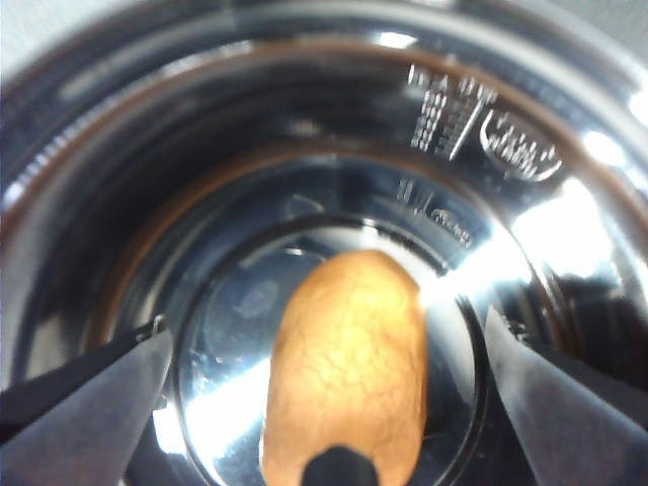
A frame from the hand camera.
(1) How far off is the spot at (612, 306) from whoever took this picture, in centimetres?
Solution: 14.2 centimetres.
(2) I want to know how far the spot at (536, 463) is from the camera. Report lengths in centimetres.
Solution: 10.3 centimetres.
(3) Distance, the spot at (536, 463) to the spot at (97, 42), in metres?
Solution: 0.158 metres.
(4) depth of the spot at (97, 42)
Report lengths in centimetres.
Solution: 13.1 centimetres.
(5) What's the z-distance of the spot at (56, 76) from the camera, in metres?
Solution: 0.129 metres.
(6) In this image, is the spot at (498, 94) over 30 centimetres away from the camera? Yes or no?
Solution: No.
